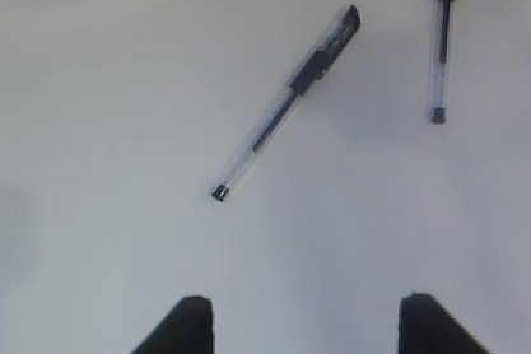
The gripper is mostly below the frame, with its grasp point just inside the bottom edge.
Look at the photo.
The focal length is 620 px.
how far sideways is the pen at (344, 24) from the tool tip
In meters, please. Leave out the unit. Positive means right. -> 0.026
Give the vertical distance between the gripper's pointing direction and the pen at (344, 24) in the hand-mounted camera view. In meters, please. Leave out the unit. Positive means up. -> 0.019
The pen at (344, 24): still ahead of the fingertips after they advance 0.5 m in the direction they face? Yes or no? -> No.
